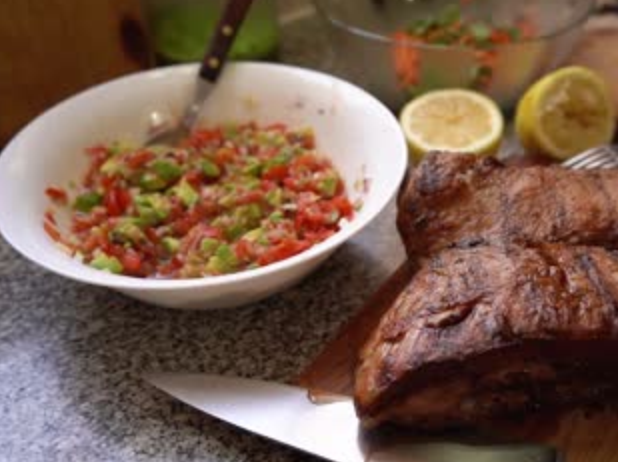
Question: bigger one? the lemon half @ 453,123 vs the chopped salsa salad @ 201,203
Answer: chopped salsa salad

Question: Guess how far the white ceramic bowl @ 233,99 is from the lens. Give it in centimetres. Just the number.
Answer: 75.4

Question: Please compute the straight-line distance between the lemon half @ 453,123 and the chopped salsa salad @ 201,203. Give it in centimetres. Just the number.
Answer: 18.4

